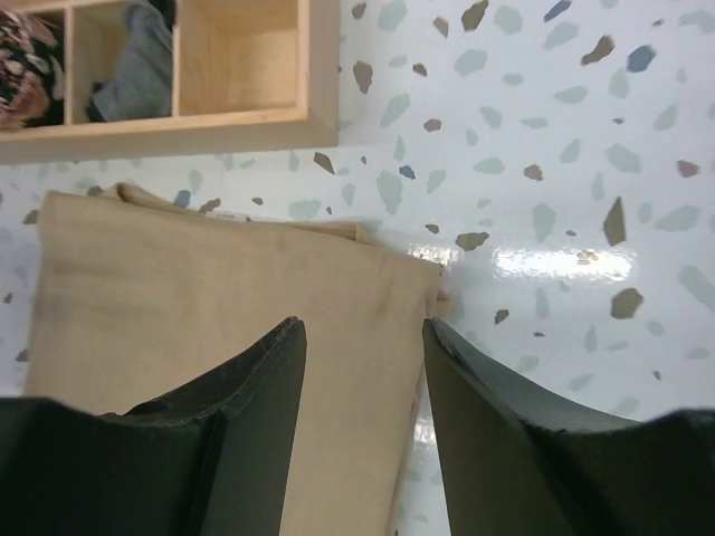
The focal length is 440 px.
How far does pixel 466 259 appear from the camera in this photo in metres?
0.262

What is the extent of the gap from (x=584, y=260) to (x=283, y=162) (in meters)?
0.194

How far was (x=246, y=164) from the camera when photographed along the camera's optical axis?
293 millimetres

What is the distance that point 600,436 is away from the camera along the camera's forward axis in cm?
4.2

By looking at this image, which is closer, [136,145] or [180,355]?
[136,145]

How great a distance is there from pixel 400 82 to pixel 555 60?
9.0 cm

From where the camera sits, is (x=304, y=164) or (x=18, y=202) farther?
(x=18, y=202)

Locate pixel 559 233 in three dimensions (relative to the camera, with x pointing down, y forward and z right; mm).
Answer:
(-23, 250, 110)

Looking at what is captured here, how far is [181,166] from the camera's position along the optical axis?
0.305 m

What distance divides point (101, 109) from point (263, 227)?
12.0cm

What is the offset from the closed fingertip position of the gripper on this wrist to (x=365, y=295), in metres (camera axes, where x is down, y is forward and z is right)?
(-0.005, 0.121, 0.001)

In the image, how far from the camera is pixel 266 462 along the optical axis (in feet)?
0.314

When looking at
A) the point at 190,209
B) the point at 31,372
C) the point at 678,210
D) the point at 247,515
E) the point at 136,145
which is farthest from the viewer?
the point at 31,372

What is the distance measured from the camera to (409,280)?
0.255 meters

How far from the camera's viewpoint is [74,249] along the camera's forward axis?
32.2cm

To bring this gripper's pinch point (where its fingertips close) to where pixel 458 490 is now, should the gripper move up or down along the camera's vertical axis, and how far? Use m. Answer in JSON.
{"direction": "down", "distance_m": 0.030}

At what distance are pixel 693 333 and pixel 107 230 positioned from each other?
1.236 ft

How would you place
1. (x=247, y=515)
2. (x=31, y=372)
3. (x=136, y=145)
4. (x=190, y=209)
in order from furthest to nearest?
(x=31, y=372) → (x=190, y=209) → (x=136, y=145) → (x=247, y=515)

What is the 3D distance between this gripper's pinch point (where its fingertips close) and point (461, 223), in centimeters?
13.6

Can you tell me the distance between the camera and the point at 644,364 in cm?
24.1

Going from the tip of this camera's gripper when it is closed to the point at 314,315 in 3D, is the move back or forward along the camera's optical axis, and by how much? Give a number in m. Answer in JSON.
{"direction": "forward", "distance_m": 0.129}

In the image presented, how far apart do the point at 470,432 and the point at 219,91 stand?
0.893 ft

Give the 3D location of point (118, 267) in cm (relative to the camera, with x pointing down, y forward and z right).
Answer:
(-0.5, 31.4, -17.8)

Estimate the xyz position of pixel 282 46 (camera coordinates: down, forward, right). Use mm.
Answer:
(-148, 283, -55)

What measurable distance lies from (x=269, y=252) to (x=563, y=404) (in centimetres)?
23.1

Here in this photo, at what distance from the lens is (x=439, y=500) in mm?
267

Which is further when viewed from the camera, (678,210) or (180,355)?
(180,355)
